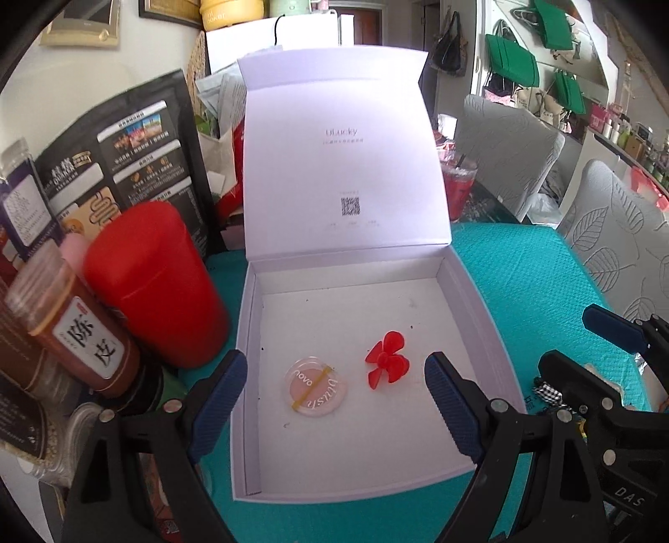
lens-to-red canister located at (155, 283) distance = 155 millimetres
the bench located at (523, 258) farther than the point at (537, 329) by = 72 millimetres
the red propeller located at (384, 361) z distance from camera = 215 millimetres
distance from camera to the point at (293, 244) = 255 millimetres
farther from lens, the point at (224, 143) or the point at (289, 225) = the point at (224, 143)
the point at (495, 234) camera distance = 346 millimetres
